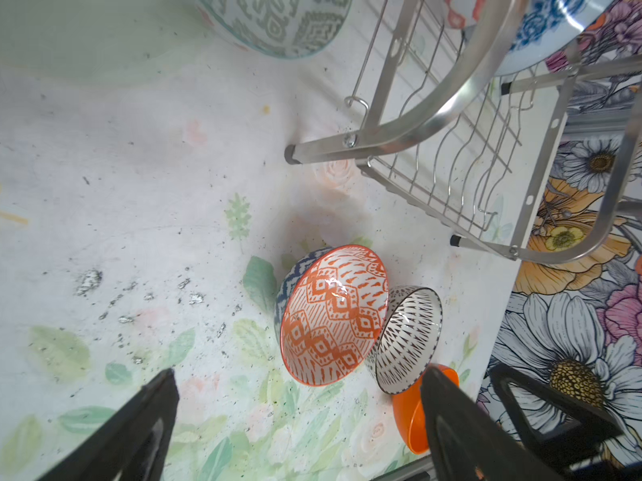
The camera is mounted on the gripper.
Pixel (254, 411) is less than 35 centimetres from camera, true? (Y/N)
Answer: Y
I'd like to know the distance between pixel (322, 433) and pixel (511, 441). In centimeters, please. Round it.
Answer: Roughly 32 centimetres
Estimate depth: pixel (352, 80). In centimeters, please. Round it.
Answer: Roughly 26 centimetres
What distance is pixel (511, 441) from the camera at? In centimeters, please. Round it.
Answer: Roughly 7 centimetres
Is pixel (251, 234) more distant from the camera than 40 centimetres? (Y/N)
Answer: N
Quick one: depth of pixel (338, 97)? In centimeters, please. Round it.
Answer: Roughly 25 centimetres
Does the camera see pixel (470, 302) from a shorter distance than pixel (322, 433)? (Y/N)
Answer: N
